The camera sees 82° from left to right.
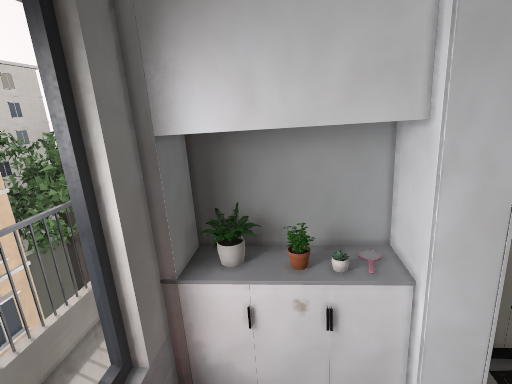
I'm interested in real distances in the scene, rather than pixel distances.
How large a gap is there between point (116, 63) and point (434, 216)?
1.388 m

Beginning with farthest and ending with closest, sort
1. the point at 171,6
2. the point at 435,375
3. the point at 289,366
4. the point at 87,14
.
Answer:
the point at 289,366
the point at 435,375
the point at 171,6
the point at 87,14

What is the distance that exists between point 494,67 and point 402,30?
326 mm

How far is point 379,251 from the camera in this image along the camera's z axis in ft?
5.319

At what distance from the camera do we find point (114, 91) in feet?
3.815

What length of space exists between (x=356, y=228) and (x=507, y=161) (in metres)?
0.774

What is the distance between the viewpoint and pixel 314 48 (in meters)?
1.129

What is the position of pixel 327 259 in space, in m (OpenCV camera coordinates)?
(0.379, 0.358, 1.576)

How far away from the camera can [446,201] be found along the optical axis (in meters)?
1.127

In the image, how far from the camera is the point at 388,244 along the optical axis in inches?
66.60

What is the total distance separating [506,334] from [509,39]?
1.898m

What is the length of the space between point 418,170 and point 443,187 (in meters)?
0.172

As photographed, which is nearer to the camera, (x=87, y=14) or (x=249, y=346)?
(x=87, y=14)

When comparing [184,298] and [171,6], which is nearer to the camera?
[171,6]

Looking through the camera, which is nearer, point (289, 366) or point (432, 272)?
point (432, 272)

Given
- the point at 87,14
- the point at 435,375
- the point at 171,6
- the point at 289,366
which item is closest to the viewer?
the point at 87,14

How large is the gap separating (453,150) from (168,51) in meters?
1.149

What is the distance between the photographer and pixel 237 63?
1.176 metres

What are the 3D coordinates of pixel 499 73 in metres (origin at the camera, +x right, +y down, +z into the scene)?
(0.813, -0.396, 0.993)

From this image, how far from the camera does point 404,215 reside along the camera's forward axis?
1452 mm

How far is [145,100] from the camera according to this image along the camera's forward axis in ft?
4.130

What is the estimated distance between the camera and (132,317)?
129.3cm

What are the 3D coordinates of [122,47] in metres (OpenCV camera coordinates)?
(-0.544, -0.588, 1.211)
